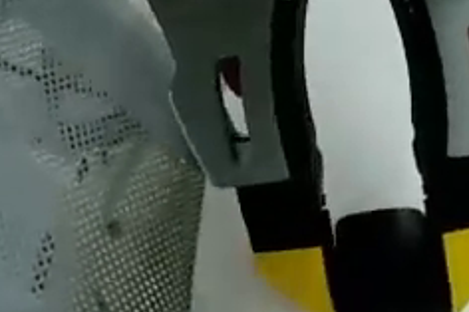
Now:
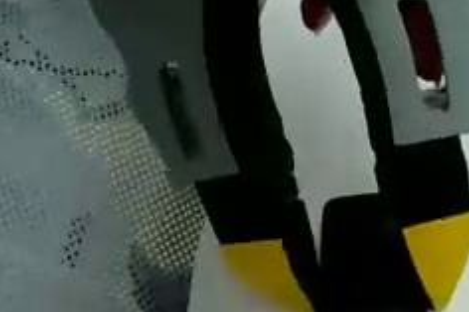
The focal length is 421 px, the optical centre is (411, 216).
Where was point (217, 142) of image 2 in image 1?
[269, 145]
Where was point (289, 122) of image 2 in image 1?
hidden
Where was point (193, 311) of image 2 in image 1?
out of view
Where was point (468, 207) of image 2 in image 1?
out of view
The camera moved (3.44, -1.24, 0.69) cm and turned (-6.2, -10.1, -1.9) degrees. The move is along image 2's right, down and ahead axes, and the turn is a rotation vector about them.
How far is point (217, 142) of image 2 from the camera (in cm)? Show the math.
In image 1: (269, 145)
Lens distortion: too large to triangulate
Estimated depth ≈ 10.3 cm
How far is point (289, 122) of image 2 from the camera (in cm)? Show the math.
In image 1: hidden, so can't triangulate
Estimated depth ≈ 20.4 cm
